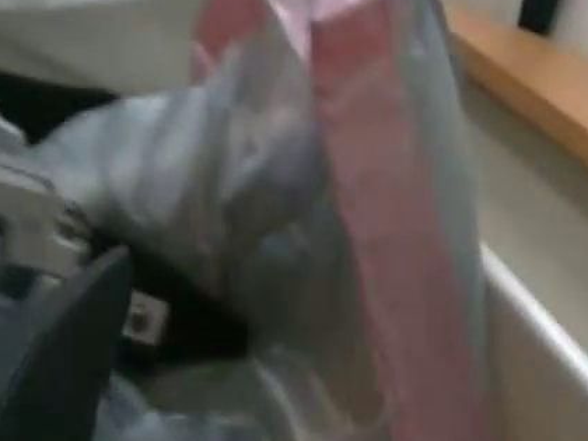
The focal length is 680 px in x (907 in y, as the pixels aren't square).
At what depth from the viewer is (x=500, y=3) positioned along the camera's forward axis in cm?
66.4

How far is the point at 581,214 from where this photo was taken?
334 mm

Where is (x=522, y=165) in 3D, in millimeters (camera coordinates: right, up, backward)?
(127, 23, -365)

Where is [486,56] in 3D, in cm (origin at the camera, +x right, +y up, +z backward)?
(10.9, 7.0, -37.3)

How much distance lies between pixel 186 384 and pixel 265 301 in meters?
0.028

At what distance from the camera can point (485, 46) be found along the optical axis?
0.397 m

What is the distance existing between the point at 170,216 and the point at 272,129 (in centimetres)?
3.1

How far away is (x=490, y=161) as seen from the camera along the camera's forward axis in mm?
386

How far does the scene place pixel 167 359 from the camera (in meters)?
0.187

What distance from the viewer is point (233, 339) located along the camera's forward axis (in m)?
0.187

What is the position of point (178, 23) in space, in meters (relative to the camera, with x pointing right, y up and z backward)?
(-0.071, 0.093, -0.427)

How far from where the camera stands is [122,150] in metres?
0.174

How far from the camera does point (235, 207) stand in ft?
0.574

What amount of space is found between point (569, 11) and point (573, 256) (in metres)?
0.443

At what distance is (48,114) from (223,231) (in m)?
0.304

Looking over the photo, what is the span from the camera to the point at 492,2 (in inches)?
25.76
